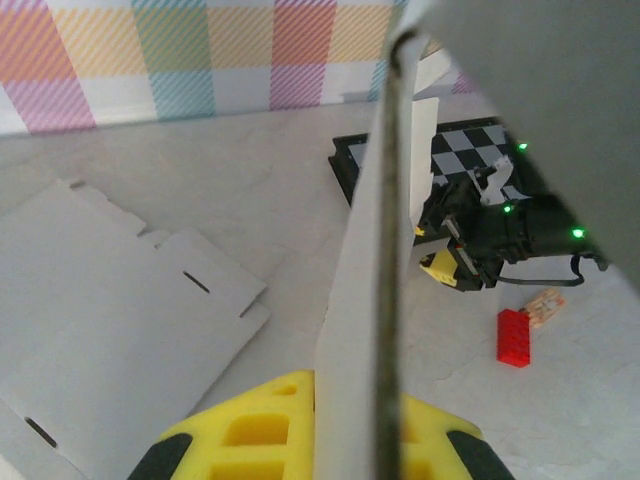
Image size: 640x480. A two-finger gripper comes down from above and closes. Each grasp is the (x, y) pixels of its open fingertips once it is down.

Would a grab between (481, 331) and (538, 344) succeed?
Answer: Yes

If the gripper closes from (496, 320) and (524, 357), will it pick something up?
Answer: No

